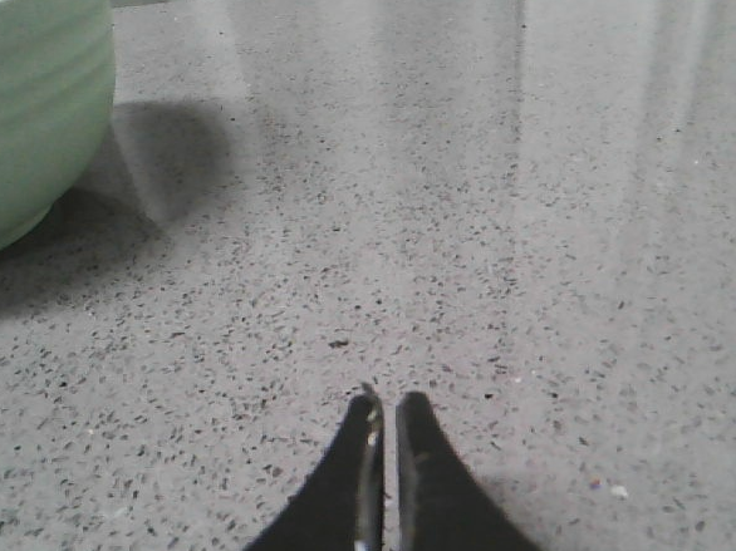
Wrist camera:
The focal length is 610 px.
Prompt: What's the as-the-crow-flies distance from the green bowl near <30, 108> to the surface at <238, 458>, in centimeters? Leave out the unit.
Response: 13.4

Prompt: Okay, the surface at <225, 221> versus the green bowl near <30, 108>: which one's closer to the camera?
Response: green bowl near <30, 108>

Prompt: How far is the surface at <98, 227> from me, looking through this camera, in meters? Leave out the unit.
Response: 0.264

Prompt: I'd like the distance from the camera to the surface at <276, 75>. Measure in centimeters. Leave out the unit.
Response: 39.4

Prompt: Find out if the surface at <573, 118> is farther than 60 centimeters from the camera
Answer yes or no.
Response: No

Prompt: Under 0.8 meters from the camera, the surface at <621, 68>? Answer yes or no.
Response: Yes

